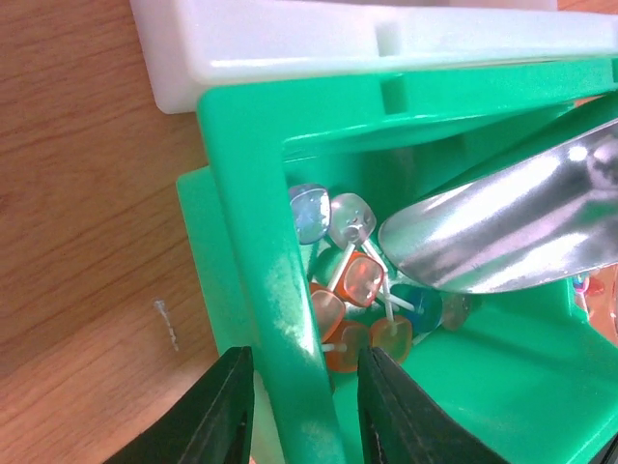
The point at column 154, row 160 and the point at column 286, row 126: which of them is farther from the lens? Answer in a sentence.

Comparing the point at column 286, row 126 and the point at column 154, row 160, the more distant object is the point at column 154, row 160.

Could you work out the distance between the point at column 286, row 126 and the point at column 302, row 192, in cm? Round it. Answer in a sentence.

The direct distance between the point at column 286, row 126 and the point at column 302, row 192 works out to 7cm.

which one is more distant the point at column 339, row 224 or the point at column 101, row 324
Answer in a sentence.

In this photo, of the point at column 339, row 224 and the point at column 101, row 324, the more distant one is the point at column 339, row 224.

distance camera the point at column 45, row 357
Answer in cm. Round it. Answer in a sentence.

Seen from the camera, the point at column 45, row 357 lies at a depth of 11cm.

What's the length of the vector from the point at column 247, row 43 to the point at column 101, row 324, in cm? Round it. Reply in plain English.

Straight-line distance, the point at column 247, row 43 to the point at column 101, row 324: 10cm.

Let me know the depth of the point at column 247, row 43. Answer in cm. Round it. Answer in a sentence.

Measured from the camera, the point at column 247, row 43 is 7cm away.

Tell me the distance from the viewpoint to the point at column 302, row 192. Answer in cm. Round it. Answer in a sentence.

The point at column 302, row 192 is at a depth of 13cm.

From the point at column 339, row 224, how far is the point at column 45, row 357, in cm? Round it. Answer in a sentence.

In the real scene, the point at column 339, row 224 and the point at column 45, row 357 are separated by 11cm, point to point.

